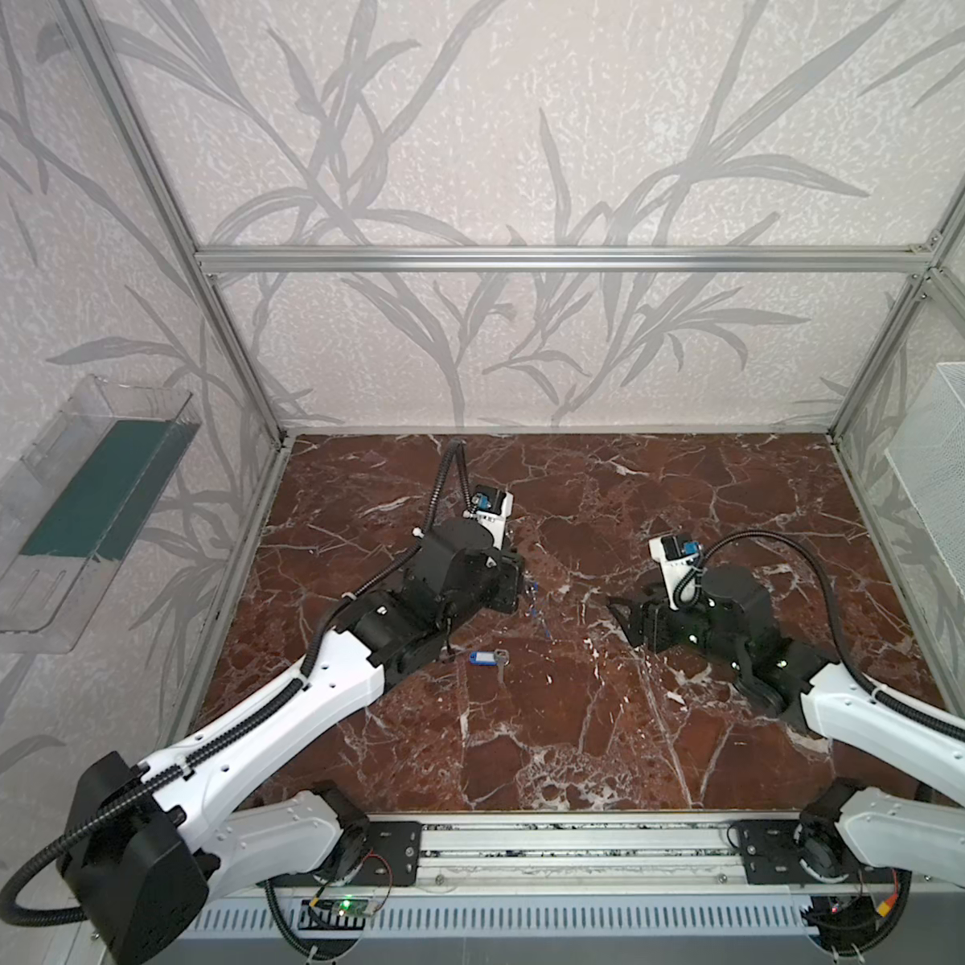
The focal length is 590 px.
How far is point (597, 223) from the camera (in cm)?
95.0
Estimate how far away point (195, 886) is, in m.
0.428
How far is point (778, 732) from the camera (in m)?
0.854
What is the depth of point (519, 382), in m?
1.197
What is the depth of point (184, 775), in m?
0.418
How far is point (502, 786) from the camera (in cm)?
80.8
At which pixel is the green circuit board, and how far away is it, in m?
(338, 906), 0.717 m
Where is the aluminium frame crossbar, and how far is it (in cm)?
(866, 260), 97.6 cm
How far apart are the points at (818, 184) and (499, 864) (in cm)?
106.6
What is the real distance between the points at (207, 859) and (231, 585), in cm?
66.9
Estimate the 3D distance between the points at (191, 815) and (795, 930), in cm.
69.7
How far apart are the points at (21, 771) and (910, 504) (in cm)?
118.8
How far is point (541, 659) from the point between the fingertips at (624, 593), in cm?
19.1
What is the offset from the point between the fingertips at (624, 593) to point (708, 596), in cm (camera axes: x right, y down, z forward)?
6.3, -3.2, -18.4
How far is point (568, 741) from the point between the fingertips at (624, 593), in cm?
22.8
